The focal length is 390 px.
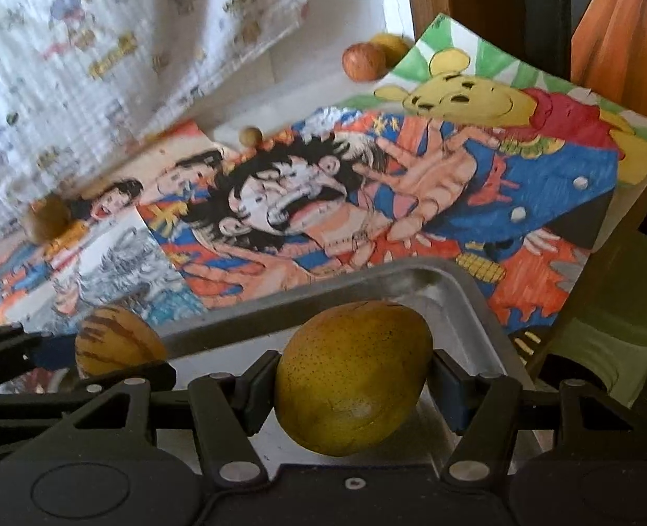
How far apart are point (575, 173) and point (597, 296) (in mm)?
358

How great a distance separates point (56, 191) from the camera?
0.420 m

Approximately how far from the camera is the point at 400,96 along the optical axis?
47.5 centimetres

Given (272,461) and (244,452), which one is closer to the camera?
(244,452)

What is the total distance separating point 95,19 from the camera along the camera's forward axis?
0.332 m

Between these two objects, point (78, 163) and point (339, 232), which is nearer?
point (339, 232)

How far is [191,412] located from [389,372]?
56mm

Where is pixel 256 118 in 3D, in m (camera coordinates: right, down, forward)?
(-0.097, -0.203, 0.521)

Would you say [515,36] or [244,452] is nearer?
[244,452]

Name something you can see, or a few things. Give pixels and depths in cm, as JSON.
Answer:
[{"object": "yellow-green mango", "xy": [353, 377], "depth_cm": 10.6}, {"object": "metal tray", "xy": [461, 301], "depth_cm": 20.8}]

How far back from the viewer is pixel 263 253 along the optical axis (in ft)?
1.003

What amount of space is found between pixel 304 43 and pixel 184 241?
37.9cm

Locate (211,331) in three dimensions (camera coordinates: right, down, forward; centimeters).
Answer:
(-7.2, 4.4, 24.3)

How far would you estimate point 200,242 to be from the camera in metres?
0.334

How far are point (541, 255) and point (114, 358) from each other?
0.818ft

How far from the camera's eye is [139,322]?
184 mm

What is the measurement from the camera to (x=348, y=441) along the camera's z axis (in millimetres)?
108

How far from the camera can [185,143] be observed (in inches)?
19.49
